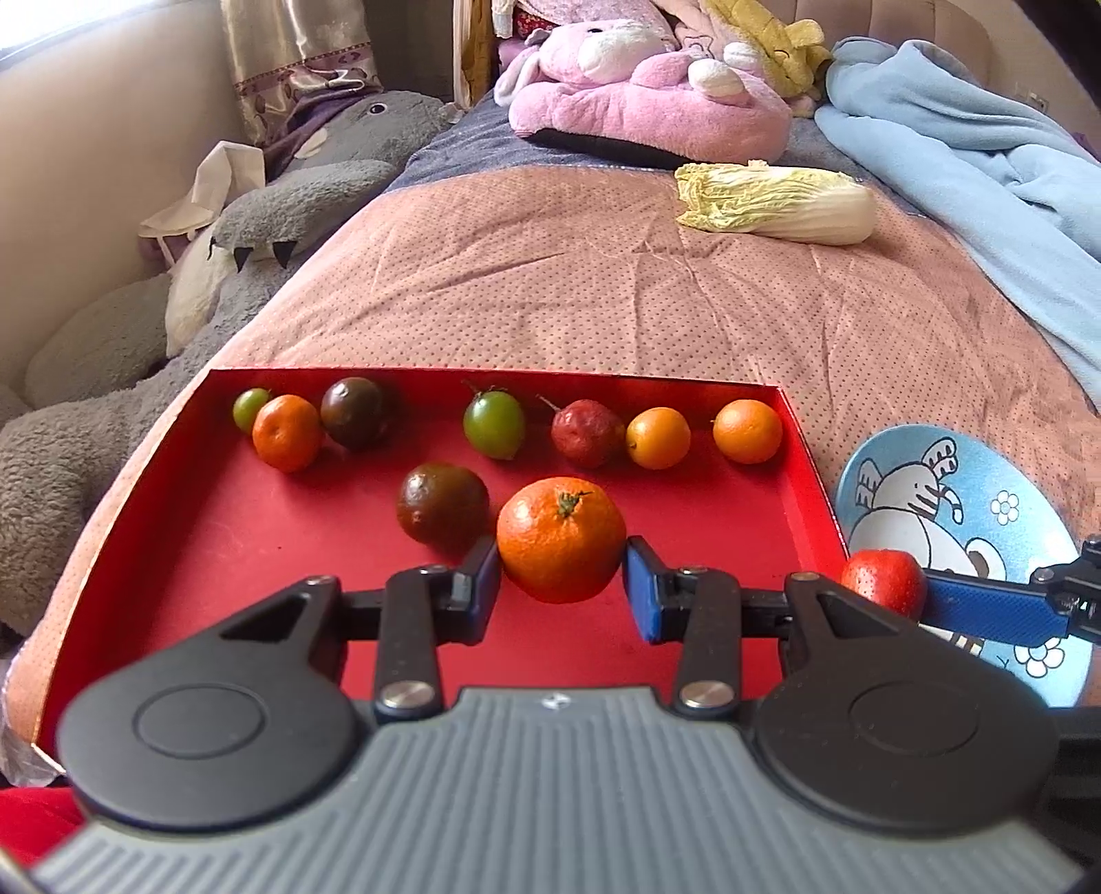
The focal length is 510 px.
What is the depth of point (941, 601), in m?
0.119
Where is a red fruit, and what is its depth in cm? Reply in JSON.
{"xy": [888, 578], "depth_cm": 11.9}
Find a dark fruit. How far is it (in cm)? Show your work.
Location: (441, 498)
Opposite edges: (435, 547), (455, 465)
Size in the image = sqrt((455 - 435)^2 + (547 - 465)^2) = 84 px
True size: about 3.6 cm
Depth = focal length * true size / size in the image = 510 * 3.6 / 84 = 21.9 cm
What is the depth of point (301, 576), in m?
0.205
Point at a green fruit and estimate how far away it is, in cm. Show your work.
Location: (495, 414)
Opposite edges: (494, 390), (494, 458)
Size in the image = 458 - 390 = 68 px
True size: about 3.3 cm
Depth = focal length * true size / size in the image = 510 * 3.3 / 68 = 24.8 cm
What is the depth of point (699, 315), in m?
0.353
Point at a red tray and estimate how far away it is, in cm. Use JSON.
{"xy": [212, 529], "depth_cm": 21.5}
